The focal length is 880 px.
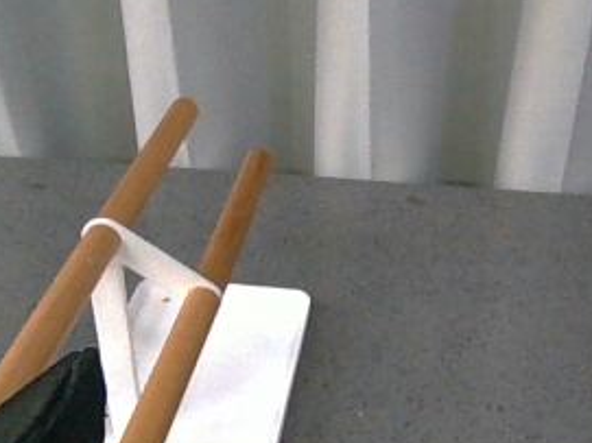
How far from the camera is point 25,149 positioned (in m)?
0.715

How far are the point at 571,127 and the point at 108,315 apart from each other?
1.290 ft

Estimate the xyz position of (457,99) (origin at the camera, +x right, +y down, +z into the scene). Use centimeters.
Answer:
(12.4, -9.4, 65.9)

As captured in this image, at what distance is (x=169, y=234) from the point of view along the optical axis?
24.87 inches

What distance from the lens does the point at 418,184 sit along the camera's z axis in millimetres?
682

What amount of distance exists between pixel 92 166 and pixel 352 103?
0.215 meters

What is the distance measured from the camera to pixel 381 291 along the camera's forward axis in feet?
1.858

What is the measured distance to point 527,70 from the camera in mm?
617

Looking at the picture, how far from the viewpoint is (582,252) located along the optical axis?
0.607 metres

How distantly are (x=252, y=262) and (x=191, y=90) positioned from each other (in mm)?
146

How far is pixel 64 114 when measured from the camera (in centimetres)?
72.4

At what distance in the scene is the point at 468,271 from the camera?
0.584 metres

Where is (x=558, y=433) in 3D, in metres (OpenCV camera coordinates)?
(0.141, 0.114, 0.459)

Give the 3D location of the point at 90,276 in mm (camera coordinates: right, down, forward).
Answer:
(-78, 21, 344)

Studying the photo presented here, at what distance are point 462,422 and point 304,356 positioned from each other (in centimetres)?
10.1

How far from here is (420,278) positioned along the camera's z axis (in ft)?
1.895

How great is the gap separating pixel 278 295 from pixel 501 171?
0.228m
